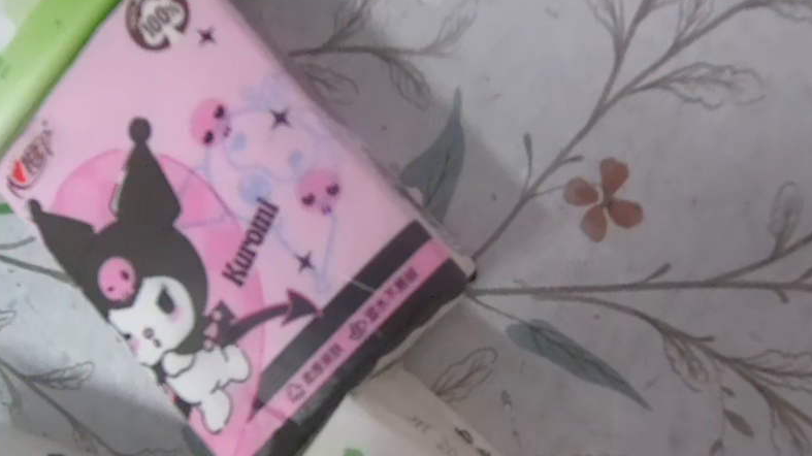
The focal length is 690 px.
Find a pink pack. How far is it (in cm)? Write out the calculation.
Pixel: (221, 219)
Edges: (74, 61), (359, 379)
Size in the image = √((359 − 74)² + (379 − 61)²) = 427 px
True size ≈ 7.0 cm
Distance from the camera = focal length × true size ÷ size in the image = 690 × 7.0 ÷ 427 = 11.3 cm
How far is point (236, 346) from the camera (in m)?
0.116
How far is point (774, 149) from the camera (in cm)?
12.6
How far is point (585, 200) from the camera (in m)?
0.133
